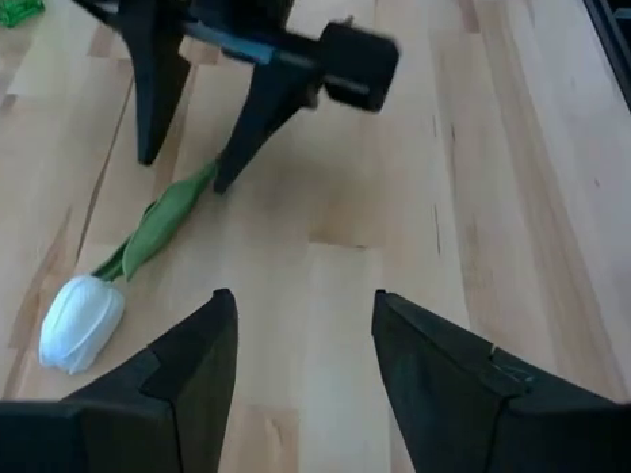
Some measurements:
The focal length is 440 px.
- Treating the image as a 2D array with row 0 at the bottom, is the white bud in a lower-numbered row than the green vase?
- yes
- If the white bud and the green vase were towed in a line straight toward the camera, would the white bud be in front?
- yes
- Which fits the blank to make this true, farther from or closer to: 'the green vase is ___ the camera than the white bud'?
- farther from
